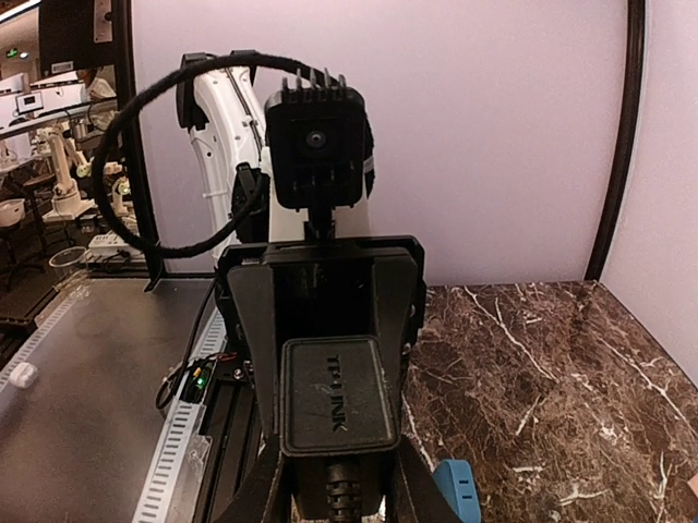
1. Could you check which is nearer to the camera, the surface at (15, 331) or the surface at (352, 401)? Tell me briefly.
The surface at (352, 401).
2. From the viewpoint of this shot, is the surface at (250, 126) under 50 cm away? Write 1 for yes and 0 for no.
1
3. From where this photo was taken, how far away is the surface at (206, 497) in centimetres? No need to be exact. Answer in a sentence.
It's roughly 33 cm from the lens.
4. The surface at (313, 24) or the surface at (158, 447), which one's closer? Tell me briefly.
the surface at (158, 447)
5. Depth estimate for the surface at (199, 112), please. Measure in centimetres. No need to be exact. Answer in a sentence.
The camera is 42 cm from the surface at (199, 112).
